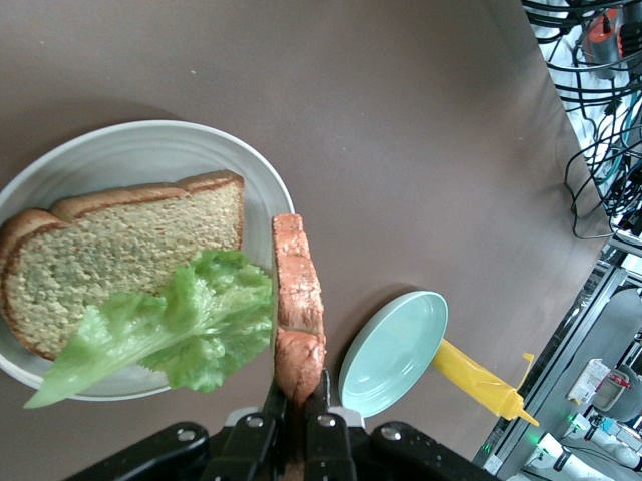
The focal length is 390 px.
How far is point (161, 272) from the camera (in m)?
0.256
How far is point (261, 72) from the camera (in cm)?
26.0
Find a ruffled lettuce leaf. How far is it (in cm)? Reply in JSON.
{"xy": [197, 331], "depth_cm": 26.6}
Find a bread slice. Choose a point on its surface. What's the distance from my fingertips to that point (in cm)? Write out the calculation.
Where the fingertips would meet: pixel (299, 391), depth ~ 16.4 cm
Bread slice: pixel (105, 243), depth ~ 22.6 cm
Ahead = object depth - fingertip depth = 22.6 - 16.4 = 6.2 cm
Right of the fingertips ~ -11.7 cm
Down from the fingertips ~ -6.3 cm
Straight-line distance = sqrt(ahead**2 + right**2 + down**2) = sqrt(6.2**2 + (-11.7)**2 + (-6.3)**2) = 14.7 cm
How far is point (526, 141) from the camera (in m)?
0.537
